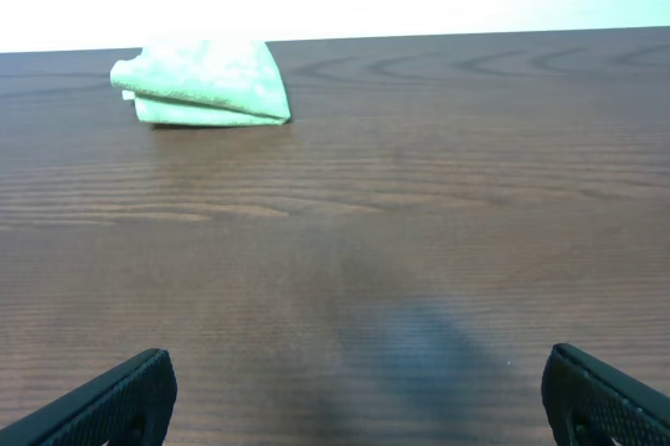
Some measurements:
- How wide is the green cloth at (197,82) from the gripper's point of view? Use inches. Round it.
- Maybe 3 in.
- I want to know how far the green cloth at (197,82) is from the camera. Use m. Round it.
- 0.38 m or so.
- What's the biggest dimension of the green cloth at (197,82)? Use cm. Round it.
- I make the green cloth at (197,82) about 15 cm.
